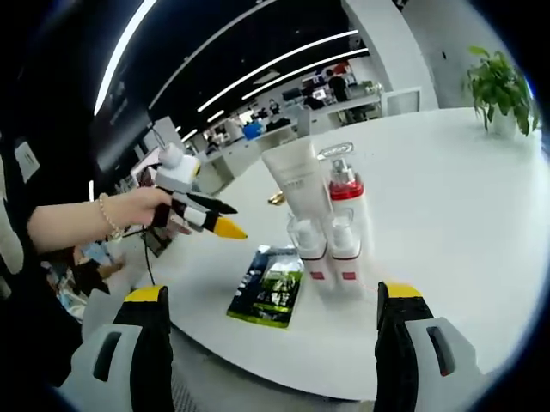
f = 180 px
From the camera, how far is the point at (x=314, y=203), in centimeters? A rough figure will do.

The camera is 21 centimeters from the point at (x=314, y=203).

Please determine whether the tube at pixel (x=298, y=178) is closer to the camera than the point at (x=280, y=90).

yes

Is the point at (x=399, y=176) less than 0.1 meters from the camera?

no

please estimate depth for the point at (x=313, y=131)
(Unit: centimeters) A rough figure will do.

211 centimeters, roughly.

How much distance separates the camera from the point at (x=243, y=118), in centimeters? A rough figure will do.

It's about 515 centimeters away.

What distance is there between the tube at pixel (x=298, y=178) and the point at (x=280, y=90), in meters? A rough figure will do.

5.57 meters

